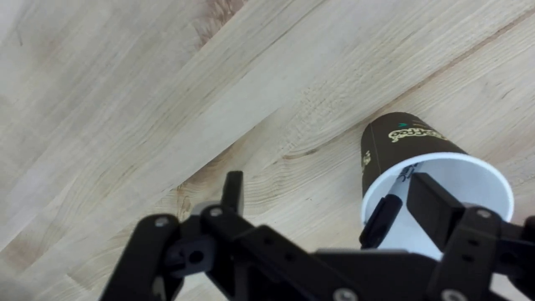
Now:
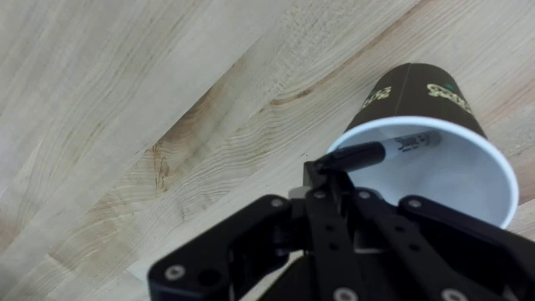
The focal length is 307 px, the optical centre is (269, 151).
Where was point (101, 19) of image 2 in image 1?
[144, 85]
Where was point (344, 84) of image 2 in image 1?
[344, 146]
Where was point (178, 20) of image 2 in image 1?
[210, 91]
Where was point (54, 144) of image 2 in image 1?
[87, 180]
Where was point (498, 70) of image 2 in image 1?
[464, 143]
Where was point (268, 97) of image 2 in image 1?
[281, 153]
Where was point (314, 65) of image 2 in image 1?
[321, 131]
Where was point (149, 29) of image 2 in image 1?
[185, 95]
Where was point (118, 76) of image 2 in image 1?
[153, 129]
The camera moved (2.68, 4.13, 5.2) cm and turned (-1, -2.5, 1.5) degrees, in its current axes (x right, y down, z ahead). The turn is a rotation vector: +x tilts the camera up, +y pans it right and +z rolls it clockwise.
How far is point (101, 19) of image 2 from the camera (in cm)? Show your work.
Same point in image 1: (144, 85)
Lens distortion: small
Without the rotation = (144, 85) rotated by (1, 2.5, -1.5) degrees = (157, 84)
Disparity in y = 84 - 19 = 65 px
Pixels from centre = 84 - 151 = -67 px
Depth = (focal length * move down - pixels from centre * move ahead) / disparity = (307 * 4.13 - (-67) * 5.2) / 65 = (1267.91 - (-348.4)) / 65 = 1616.31 / 65 = 24.9 cm
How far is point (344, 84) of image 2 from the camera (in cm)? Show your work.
Same point in image 1: (344, 146)
Lens distortion: small
Without the rotation = (344, 146) rotated by (1, 2.5, -1.5) degrees = (358, 138)
Disparity in y = 138 - 84 = 54 px
Pixels from centre = 138 - 151 = -13 px
Depth = (focal length * move down - pixels from centre * move ahead) / disparity = (307 * 4.13 - (-13) * 5.2) / 54 = (1267.91 - (-67.6)) / 54 = 1335.51 / 54 = 24.7 cm
